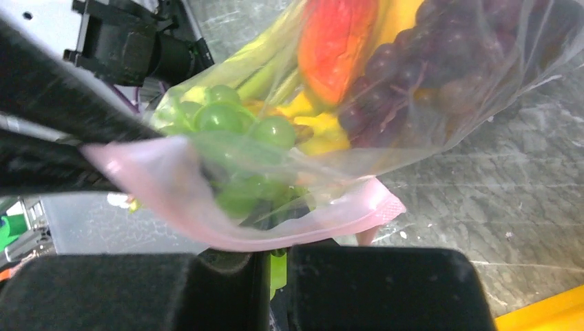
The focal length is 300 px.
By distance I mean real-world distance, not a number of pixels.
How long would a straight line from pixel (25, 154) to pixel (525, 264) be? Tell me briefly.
Estimated: 35.4 centimetres.

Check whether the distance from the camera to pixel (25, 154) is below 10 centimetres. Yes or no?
Yes

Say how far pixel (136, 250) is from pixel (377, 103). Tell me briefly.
It's about 47.0 centimetres.

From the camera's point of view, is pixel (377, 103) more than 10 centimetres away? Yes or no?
Yes

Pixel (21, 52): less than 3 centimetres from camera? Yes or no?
No

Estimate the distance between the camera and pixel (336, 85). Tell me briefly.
21.3 centimetres, roughly.

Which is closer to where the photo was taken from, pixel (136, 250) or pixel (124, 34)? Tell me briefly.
Looks like pixel (124, 34).

